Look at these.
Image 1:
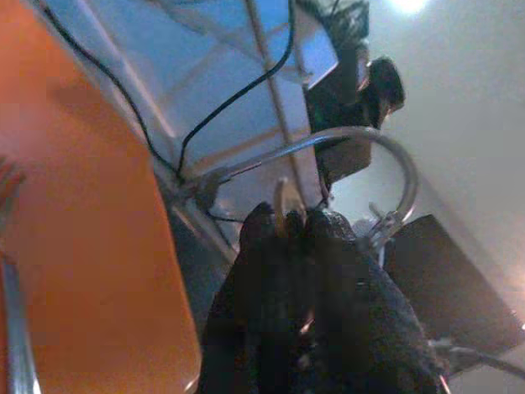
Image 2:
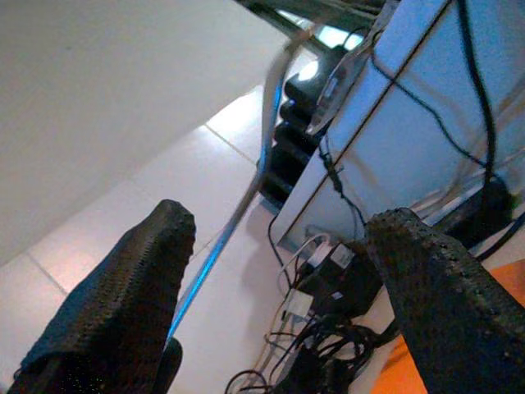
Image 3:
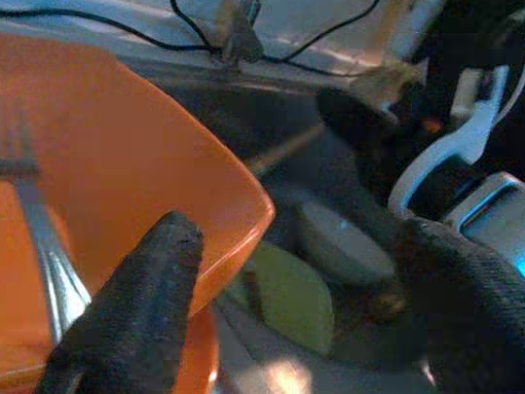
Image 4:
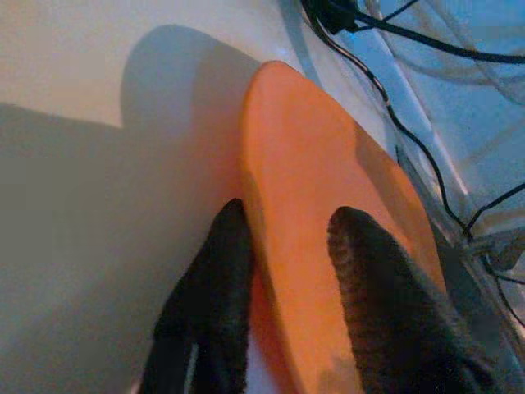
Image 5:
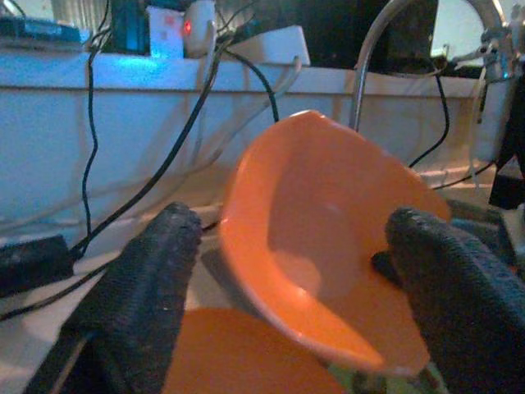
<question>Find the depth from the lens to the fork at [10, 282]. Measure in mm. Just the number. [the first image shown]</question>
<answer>144</answer>
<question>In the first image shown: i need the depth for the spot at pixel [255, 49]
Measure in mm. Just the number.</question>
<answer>418</answer>
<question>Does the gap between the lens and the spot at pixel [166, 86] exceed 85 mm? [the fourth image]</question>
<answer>Yes.</answer>
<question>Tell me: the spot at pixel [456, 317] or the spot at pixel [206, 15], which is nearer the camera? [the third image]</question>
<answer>spot at pixel [456, 317]</answer>
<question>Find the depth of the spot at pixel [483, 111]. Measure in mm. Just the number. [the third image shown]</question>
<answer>237</answer>
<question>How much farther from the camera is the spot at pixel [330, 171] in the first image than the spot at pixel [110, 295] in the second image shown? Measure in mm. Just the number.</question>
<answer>692</answer>
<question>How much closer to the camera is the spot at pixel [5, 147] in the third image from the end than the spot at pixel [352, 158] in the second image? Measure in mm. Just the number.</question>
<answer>303</answer>
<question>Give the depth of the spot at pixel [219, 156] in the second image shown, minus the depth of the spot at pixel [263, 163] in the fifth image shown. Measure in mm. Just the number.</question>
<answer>711</answer>
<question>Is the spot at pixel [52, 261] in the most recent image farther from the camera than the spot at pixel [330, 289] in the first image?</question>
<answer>Yes.</answer>
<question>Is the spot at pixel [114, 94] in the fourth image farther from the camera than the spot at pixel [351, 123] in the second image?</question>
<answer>No.</answer>
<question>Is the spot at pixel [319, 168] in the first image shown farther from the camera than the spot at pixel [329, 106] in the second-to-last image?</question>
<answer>Yes.</answer>
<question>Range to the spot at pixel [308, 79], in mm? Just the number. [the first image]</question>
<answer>443</answer>
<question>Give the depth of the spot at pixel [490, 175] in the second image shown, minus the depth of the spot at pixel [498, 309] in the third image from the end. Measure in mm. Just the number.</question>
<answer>257</answer>
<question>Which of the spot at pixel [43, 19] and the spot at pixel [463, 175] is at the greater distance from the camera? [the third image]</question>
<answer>spot at pixel [43, 19]</answer>
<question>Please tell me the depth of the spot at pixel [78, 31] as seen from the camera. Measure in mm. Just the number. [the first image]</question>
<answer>342</answer>
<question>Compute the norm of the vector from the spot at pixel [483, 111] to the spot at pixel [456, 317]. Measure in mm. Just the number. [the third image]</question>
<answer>204</answer>
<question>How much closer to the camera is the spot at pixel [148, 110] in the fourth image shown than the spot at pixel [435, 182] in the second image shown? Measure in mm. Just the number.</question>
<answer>329</answer>
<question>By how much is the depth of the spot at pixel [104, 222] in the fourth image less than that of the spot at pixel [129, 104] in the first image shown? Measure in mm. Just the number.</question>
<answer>338</answer>
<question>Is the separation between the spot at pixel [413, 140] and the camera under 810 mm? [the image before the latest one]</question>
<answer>Yes.</answer>
